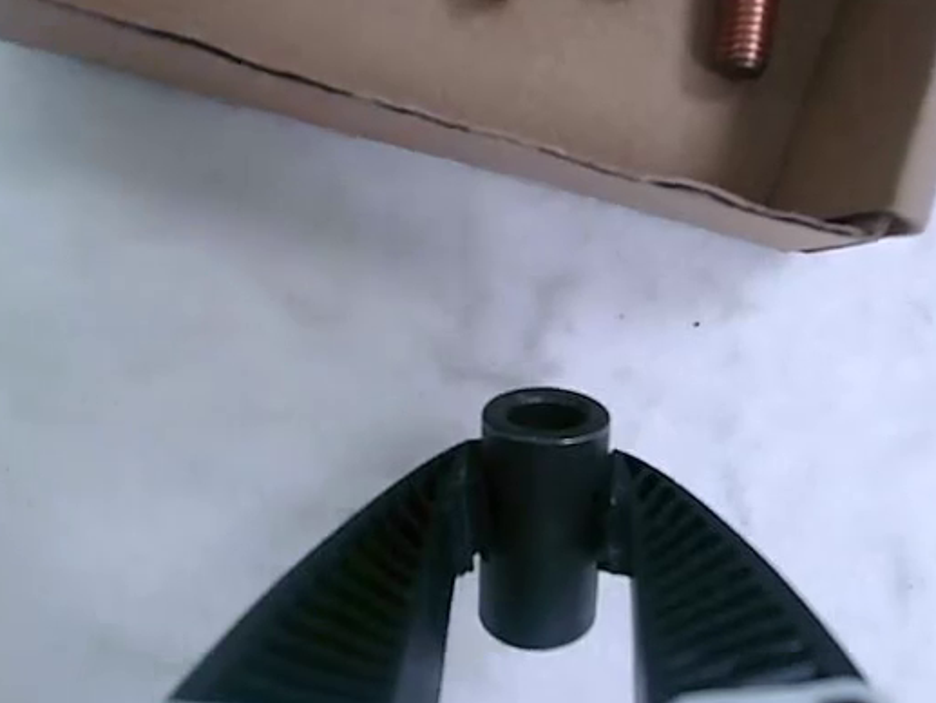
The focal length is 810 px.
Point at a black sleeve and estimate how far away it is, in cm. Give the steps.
Location: (544, 526)
Edge pixels: (527, 649), (554, 388)
Size in pixels = sqrt((554 - 527)**2 + (649 - 388)**2) = 262 px
Real size ~ 4.2 cm
Depth = focal length * real size / size in pixels = 810 * 4.2 / 262 = 13.0 cm
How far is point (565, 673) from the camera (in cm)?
15.6
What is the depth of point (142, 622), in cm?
15.0
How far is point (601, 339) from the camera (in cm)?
15.7
